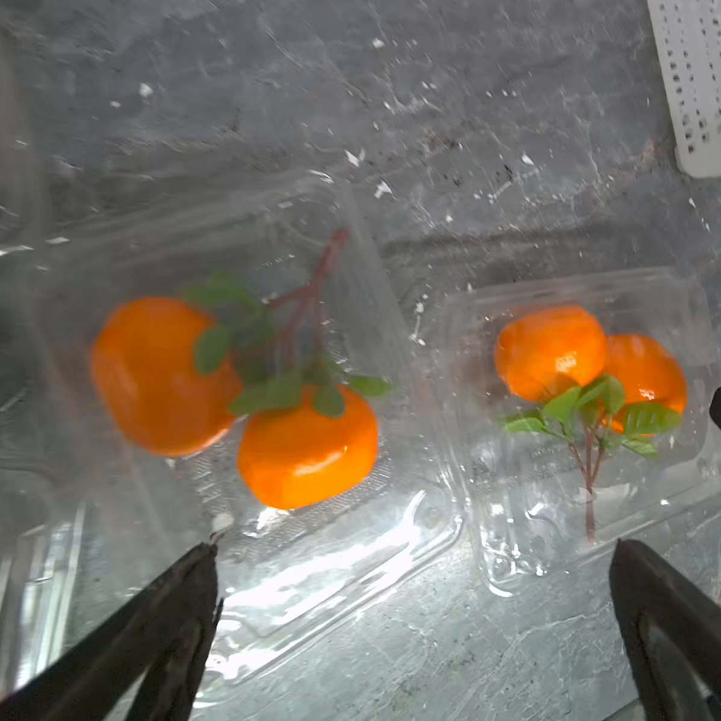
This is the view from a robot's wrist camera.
(1) How far should you strafe to line up with the white basket at 717,94? I need it in cm. Format: JSON Positive means right.
Solution: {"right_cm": 21.0}
(2) If the gripper moves 40 cm in the direction it points, is it still short of the white basket at 717,94, or not? Format: JSON
Solution: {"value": false}
(3) How much up or down, in gripper terms, separates the jaws' aim from the white basket at 717,94? I need it in cm. Format: JSON Use signs: + is up.
Solution: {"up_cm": 10.7}
